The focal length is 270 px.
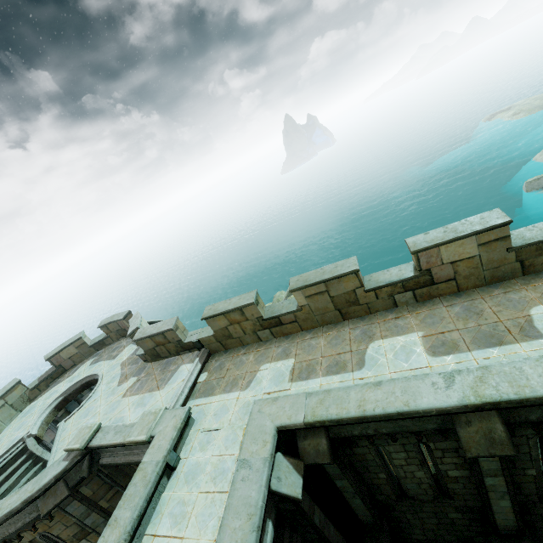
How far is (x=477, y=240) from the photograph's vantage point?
713 cm

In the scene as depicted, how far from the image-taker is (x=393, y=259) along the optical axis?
185 ft

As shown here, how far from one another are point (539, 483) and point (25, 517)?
14.6 m

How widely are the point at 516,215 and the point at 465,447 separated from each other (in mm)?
52160

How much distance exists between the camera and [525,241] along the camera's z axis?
6.96 meters

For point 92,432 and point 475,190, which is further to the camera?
point 475,190

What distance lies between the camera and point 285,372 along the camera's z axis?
334 inches

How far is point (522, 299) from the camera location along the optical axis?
6808mm

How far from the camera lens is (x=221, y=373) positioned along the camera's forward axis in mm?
9972

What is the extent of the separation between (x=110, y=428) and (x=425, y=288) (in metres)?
11.4

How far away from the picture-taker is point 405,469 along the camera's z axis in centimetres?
686

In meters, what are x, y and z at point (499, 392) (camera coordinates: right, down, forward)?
(4.03, 2.14, 4.82)

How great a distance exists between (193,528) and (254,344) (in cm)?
549

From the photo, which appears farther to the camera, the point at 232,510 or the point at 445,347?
the point at 445,347

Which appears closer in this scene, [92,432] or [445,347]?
[445,347]

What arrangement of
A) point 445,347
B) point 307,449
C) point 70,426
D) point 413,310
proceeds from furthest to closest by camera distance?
1. point 70,426
2. point 413,310
3. point 445,347
4. point 307,449

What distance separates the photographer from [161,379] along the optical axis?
10.9 metres

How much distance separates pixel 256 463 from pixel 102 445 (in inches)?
251

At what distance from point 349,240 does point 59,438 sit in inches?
2426

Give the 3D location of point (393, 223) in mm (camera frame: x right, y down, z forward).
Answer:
(29644, -11481, 66025)

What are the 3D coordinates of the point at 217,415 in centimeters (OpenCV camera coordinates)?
(-164, 442, 829)

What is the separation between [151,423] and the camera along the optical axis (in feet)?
27.7

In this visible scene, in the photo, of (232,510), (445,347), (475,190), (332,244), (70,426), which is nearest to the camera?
(232,510)
